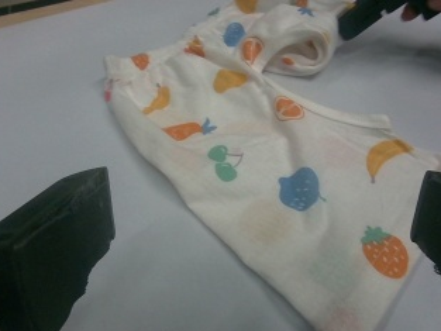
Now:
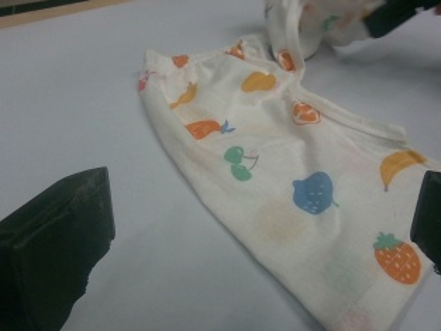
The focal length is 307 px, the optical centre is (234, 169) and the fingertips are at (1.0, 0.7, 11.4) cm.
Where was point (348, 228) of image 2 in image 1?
[336, 224]
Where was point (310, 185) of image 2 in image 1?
[296, 181]
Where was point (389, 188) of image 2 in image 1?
[376, 179]
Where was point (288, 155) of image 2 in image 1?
[272, 152]
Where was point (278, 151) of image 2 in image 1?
[262, 149]
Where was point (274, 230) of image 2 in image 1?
[260, 230]
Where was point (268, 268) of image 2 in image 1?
[255, 270]
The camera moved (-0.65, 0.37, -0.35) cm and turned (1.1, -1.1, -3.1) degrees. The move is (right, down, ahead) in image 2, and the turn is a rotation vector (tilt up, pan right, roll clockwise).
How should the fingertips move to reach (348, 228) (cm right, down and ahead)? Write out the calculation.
Match in image 1: (336, 224)
Lens distortion: small
With the camera's turn undone = (336, 224) rotated by (-1.1, 1.1, 3.1) degrees = (340, 236)
Shift in x = 340 - 348 = -8 px, too small to triangulate
Depth by eye ≈ 17.7 cm
Right of the camera = (x - centre x) × depth / focal length = (348 - 234) × 17.7 / 307 = 6.6 cm
Down from the camera = (y - centre y) × depth / focal length = (228 - 169) × 17.7 / 307 = 3.4 cm
From the fingertips = (right, down, depth) - fingertips = (6.6, 3.4, 17.7) - (1.0, 0.7, 11.4) = (5.6, 2.7, 6.3) cm
Between the fingers? no
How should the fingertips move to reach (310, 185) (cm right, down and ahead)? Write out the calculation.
Match in image 1: (296, 181)
Lens distortion: small
With the camera's turn undone = (296, 181) rotated by (-1.1, 1.1, 3.1) degrees = (301, 190)
Shift in x = 301 - 310 = -9 px, too small to triangulate
Depth by eye ≈ 19.8 cm
Right of the camera = (x - centre x) × depth / focal length = (310 - 234) × 19.8 / 307 = 4.9 cm
Down from the camera = (y - centre y) × depth / focal length = (185 - 169) × 19.8 / 307 = 1.0 cm
From the fingertips = (right, down, depth) - fingertips = (4.9, 1.0, 19.8) - (1.0, 0.7, 11.4) = (3.9, 0.3, 8.4) cm
Between the fingers? no
